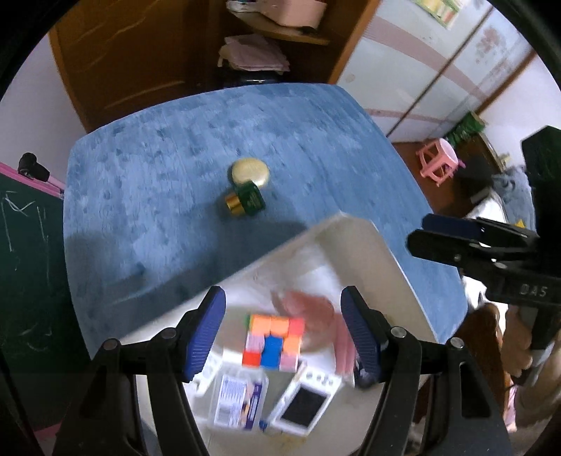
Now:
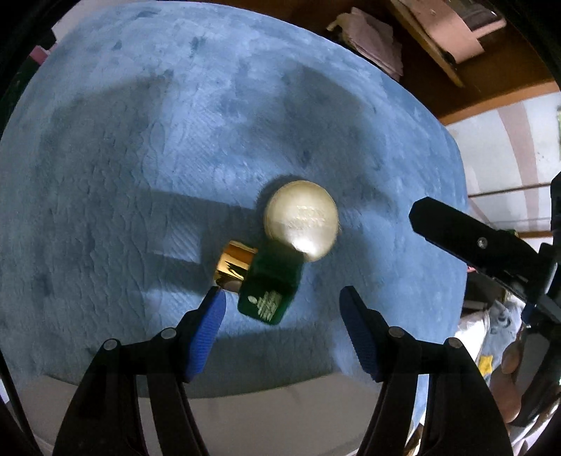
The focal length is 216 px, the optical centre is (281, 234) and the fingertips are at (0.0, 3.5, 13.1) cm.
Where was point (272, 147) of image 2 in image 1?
[222, 155]
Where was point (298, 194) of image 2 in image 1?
[242, 165]
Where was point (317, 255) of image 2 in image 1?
[263, 183]
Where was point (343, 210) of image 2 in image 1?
[269, 162]
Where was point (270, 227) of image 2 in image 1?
[237, 182]
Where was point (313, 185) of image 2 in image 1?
[247, 159]
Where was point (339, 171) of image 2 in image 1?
[258, 148]
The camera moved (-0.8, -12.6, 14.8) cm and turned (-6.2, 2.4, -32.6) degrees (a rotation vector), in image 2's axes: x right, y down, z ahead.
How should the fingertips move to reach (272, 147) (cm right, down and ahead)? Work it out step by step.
Same point in image 1: (222, 155)
Lens distortion: too large to triangulate
Depth by eye ≈ 15.2 cm
Right of the camera ≈ -0.6 cm
Down from the camera ≈ -6.5 cm
From the fingertips = (right, down, depth) − fingertips = (-0.6, -6.5, 15.2) − (0.0, 3.5, 13.1) = (-0.6, -10.0, 2.1) cm
Would closing now pinch that exact spot? no
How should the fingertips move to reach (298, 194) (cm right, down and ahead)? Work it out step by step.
Same point in image 1: (242, 165)
Lens distortion: too large to triangulate
Depth by eye ≈ 14.2 cm
Right of the camera = (x − centre x) × depth / focal length = (298 − 281) × 14.2 / 216 = 1.1 cm
Down from the camera = (y − centre y) × depth / focal length = (194 − 234) × 14.2 / 216 = -2.6 cm
From the fingertips = (right, down, depth) − fingertips = (1.1, -2.6, 14.2) − (0.0, 3.5, 13.1) = (1.1, -6.1, 1.1) cm
Would closing now pinch that exact spot? no
